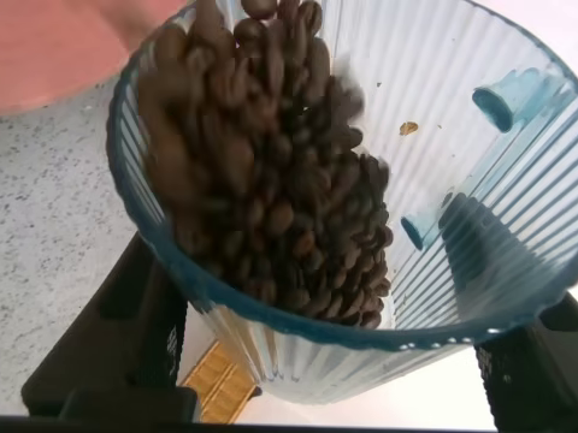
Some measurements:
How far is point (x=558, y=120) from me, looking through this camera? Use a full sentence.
Point (x=558, y=120) is at a depth of 0.097 m.
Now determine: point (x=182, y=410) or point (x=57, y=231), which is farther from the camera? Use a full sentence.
From the camera's viewpoint, the farther of point (x=182, y=410) and point (x=57, y=231) is point (x=57, y=231).
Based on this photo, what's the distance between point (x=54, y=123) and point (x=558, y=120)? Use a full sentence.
The straight-line distance between point (x=54, y=123) and point (x=558, y=120) is 0.214 m.
